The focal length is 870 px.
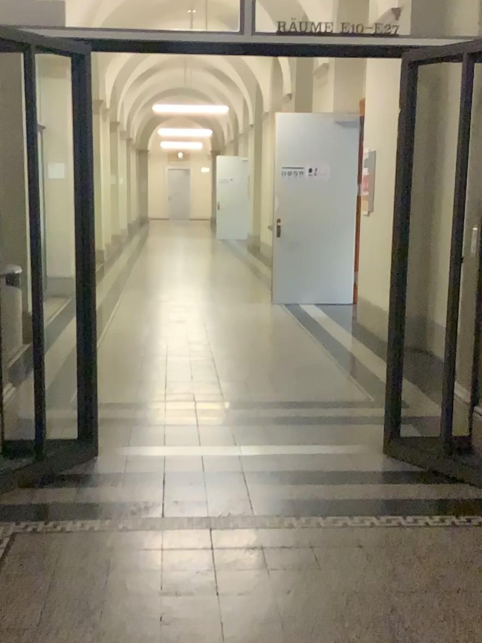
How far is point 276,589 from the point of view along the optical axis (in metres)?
3.10

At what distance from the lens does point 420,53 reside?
14.3 ft

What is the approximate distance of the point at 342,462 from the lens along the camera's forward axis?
14.8 feet

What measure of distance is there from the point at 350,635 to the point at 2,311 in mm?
2716

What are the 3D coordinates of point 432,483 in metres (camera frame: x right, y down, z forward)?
(0.93, 0.79, 4.23)

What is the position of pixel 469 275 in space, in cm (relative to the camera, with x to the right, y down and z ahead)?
(126, -26, 480)

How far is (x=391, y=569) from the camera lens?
3.28 meters

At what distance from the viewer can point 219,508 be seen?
3.89 m

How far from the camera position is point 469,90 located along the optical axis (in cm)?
478

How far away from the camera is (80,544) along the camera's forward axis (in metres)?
3.47

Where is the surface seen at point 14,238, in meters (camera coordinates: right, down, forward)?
(-1.25, -0.46, 4.81)

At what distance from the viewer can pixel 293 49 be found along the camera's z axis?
4417 millimetres

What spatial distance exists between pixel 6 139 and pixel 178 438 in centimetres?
187

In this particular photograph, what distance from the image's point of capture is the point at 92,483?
4.19 metres
